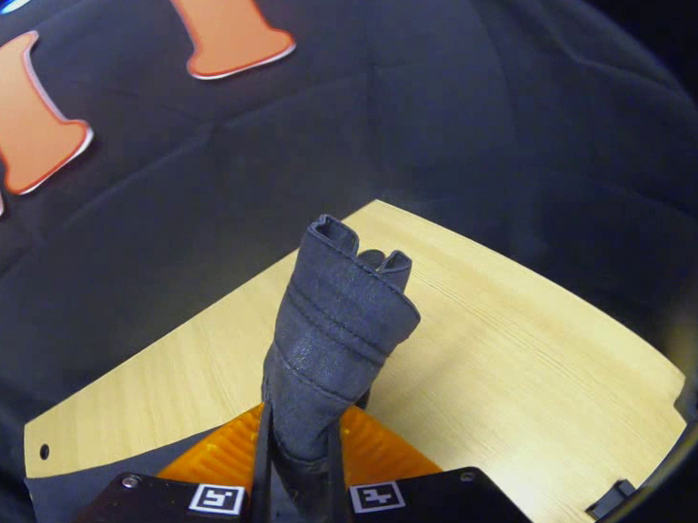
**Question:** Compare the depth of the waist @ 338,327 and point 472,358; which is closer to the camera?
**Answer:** waist @ 338,327

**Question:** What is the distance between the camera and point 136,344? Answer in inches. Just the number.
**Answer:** 18.6

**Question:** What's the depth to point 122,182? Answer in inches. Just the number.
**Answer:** 12.9

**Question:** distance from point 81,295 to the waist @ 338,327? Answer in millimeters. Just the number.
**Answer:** 514

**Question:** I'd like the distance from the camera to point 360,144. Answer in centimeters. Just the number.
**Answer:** 54.1

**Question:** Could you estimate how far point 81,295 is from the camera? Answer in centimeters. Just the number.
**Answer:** 36.3

